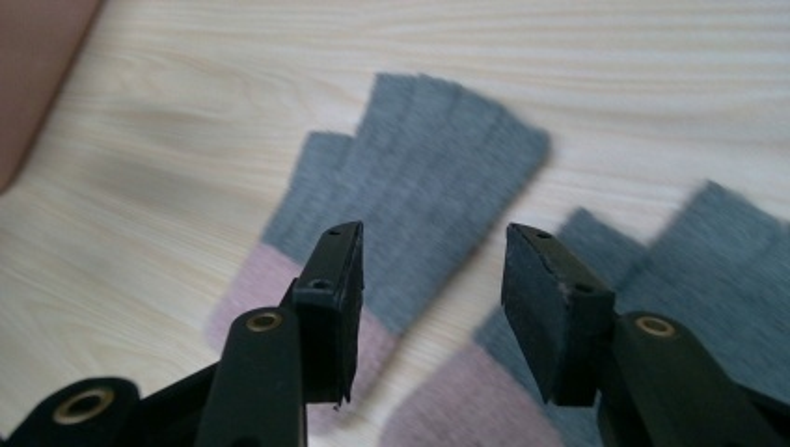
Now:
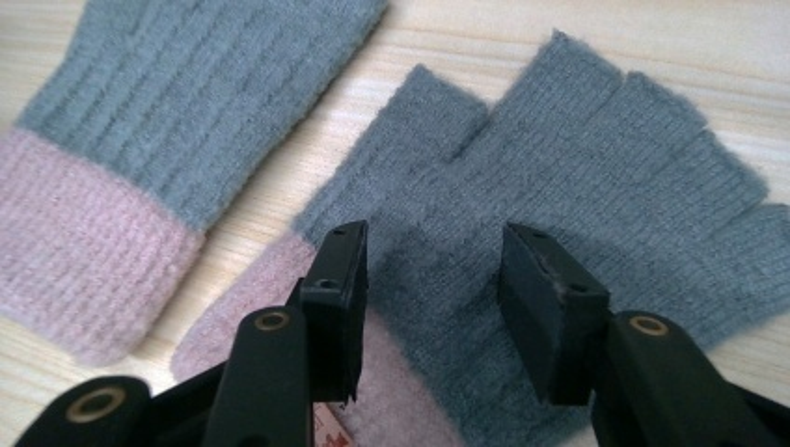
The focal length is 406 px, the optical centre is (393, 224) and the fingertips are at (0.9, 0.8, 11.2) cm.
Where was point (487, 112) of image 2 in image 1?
[646, 254]
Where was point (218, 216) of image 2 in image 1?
[411, 324]
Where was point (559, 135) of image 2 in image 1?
[719, 277]
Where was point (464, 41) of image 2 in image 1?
[617, 181]
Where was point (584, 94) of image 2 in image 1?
[741, 241]
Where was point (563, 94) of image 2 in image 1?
[720, 240]
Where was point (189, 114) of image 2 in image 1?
[386, 238]
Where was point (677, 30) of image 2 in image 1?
out of view
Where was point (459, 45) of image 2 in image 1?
[612, 185]
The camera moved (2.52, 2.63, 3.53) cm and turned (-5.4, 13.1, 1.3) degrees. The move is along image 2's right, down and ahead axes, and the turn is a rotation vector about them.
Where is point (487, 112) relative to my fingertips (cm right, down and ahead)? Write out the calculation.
In image 1: (646, 254)
Lens distortion: small
Corrected for the turn = (646, 254) rotated by (5.4, -13.1, -1.3) degrees = (531, 210)
Shift in y = 210 - 112 = 98 px
Pixels from centre = 210 - 224 = -14 px
Depth = (focal length * move down - pixels from centre * move ahead) / shift = (406 * 2.63 - (-14) * 3.53) / 98 = (1067.78 - (-49.42)) / 98 = 1117.2 / 98 = 11.4 cm
Right of the camera = (x - centre x) * depth / focal length = (487 - 393) * 11.4 / 406 = 2.6 cm
Down from the camera = (y - centre y) * depth / focal length = (112 - 224) * 11.4 / 406 = -3.1 cm
From the fingertips = (right, down, depth) - fingertips = (2.6, -3.1, 11.4) - (0.9, 0.8, 11.2) = (1.7, -3.9, 0.2) cm
Between the fingers? no
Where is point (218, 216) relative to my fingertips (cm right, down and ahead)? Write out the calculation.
In image 1: (411, 324)
Lens distortion: small
Corrected for the turn = (411, 324) rotated by (5.4, -13.1, -1.3) degrees = (320, 286)
Shift in x = 320 - 218 = 102 px
Pixels from centre = 320 - 393 = -73 px
Depth = (focal length * move right - pixels from centre * move ahead) / shift = (406 * 2.52 - (-73) * 3.53) / 102 = (1023.12 - (-257.69)) / 102 = 1280.81 / 102 = 12.6 cm
Right of the camera = (x - centre x) * depth / focal length = (218 - 393) * 12.6 / 406 = -5.4 cm
Down from the camera = (y - centre y) * depth / focal length = (216 - 224) * 12.6 / 406 = -0.2 cm
From the fingertips = (right, down, depth) - fingertips = (-5.4, -0.2, 12.6) - (0.9, 0.8, 11.2) = (-6.3, -1.0, 1.4) cm
Between the fingers? no
